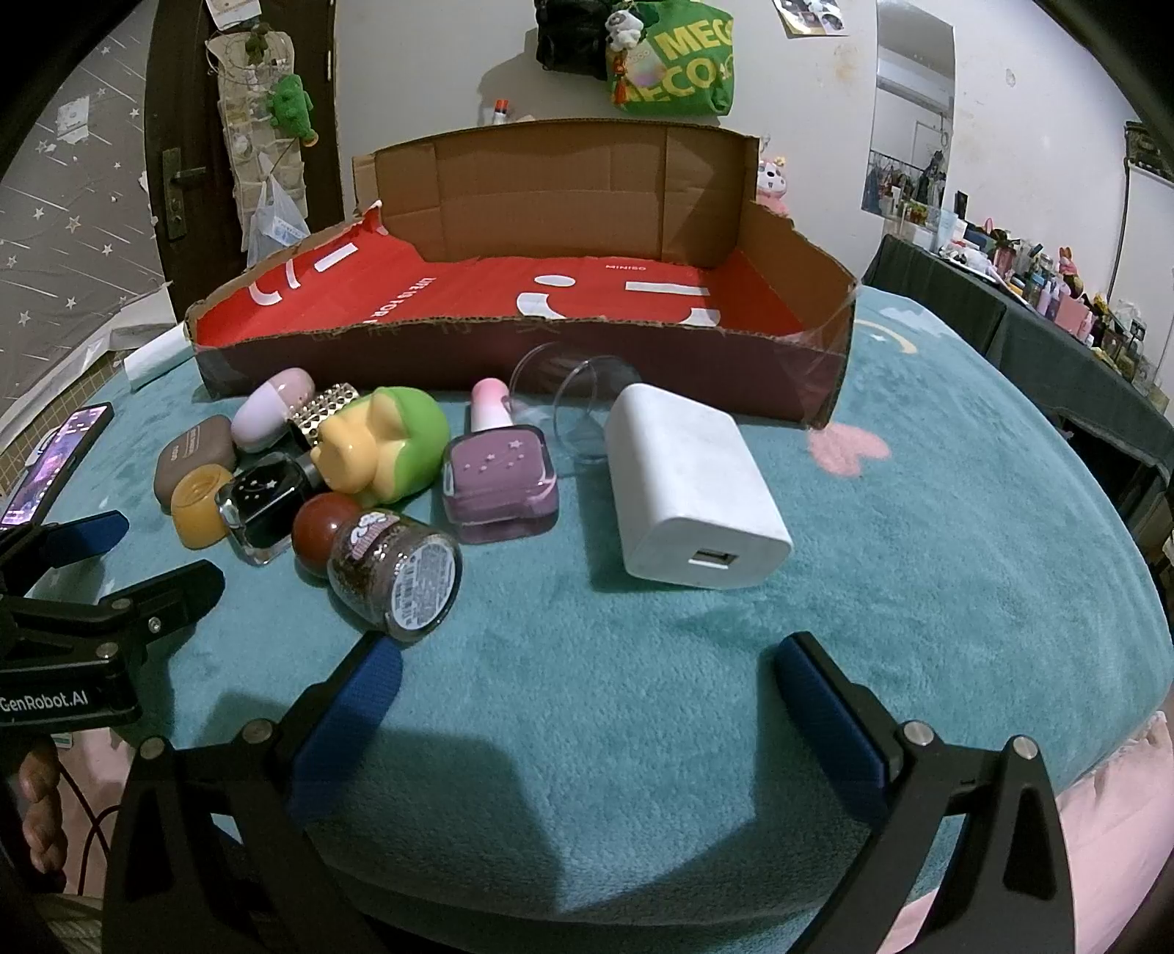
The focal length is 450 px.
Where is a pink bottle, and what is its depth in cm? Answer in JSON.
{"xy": [499, 488], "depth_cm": 13.2}
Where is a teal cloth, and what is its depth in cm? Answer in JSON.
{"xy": [588, 766], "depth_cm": 9.0}
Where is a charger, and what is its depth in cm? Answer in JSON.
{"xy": [695, 505], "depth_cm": 10.6}
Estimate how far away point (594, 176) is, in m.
0.319
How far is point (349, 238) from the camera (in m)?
0.318
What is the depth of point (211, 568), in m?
0.115
